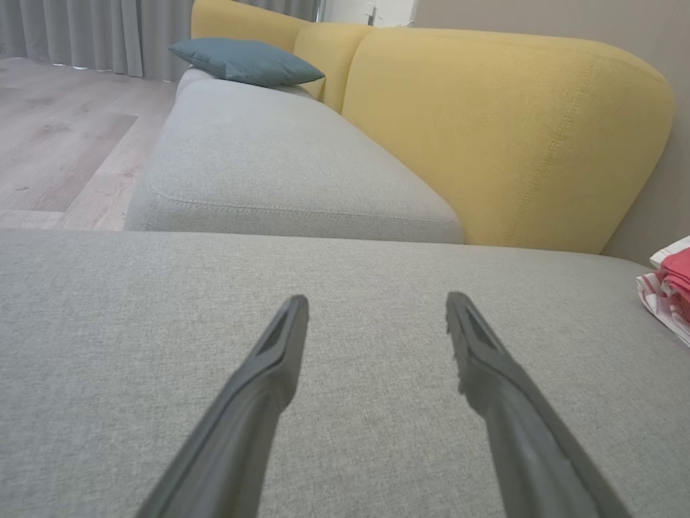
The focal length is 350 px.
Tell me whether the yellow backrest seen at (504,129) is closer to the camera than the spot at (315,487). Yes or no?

no

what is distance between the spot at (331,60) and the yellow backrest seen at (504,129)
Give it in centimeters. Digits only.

122.4

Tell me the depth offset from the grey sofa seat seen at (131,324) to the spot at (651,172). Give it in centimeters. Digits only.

41.1

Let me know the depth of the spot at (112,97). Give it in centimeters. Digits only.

228.1

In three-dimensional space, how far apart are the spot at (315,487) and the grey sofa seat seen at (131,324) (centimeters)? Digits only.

14.8

